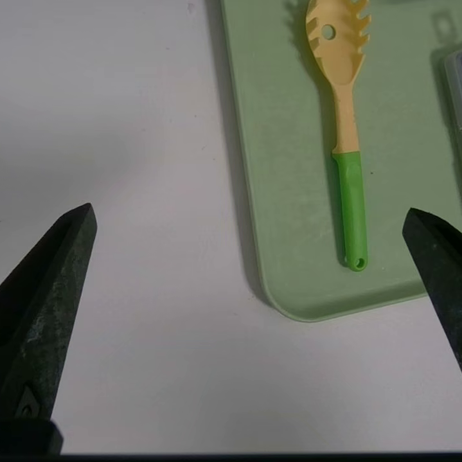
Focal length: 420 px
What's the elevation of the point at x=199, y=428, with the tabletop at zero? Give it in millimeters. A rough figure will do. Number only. 0
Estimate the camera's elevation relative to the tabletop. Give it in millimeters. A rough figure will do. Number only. 253
